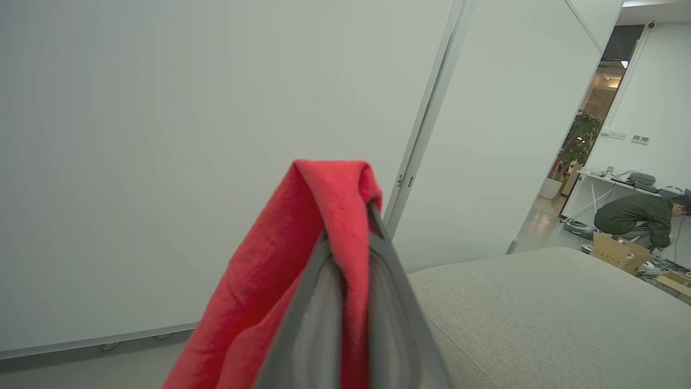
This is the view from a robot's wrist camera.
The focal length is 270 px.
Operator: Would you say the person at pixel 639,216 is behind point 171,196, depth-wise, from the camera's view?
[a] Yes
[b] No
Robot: [a]
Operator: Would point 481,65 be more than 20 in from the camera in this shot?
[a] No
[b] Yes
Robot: [b]
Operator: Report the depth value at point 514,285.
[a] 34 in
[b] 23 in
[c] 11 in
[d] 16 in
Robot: [b]
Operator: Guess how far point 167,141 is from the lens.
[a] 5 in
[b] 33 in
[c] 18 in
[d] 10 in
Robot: [c]
